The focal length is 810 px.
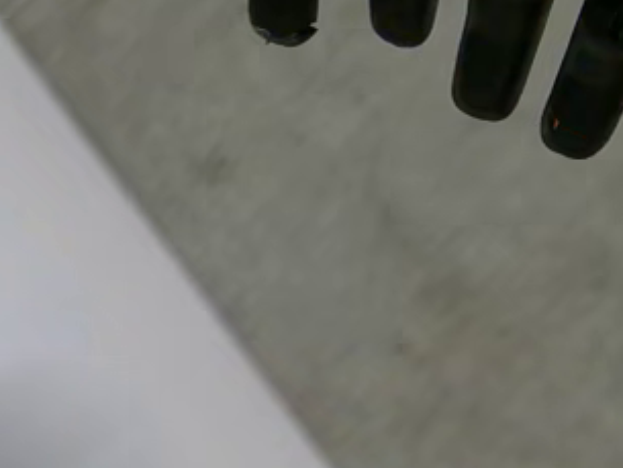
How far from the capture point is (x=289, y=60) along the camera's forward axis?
61.9cm

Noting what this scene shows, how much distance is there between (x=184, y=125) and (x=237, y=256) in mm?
111

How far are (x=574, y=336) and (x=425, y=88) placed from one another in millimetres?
209

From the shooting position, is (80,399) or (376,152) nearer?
(80,399)

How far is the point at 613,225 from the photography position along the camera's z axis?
0.583 metres

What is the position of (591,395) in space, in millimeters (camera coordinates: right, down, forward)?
(204, 119, 595)

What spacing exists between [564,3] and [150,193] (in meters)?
0.334

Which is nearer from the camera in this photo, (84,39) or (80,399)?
(80,399)

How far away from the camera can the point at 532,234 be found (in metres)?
0.594

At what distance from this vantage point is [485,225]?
600 mm

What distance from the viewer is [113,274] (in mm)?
554

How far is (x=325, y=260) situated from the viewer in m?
0.627

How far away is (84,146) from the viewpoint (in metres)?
0.645

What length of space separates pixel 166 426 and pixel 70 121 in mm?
282

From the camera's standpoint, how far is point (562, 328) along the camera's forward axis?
0.595 metres

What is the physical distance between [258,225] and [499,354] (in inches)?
8.18

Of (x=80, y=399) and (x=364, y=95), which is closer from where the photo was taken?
(x=80, y=399)

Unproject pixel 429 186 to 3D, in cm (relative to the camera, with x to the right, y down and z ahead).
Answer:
(8.6, -3.3, 60.6)

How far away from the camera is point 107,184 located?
2.089 ft

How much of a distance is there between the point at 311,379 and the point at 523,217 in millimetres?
203

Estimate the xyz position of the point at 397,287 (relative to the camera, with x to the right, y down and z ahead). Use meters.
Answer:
(0.065, 0.041, 0.617)
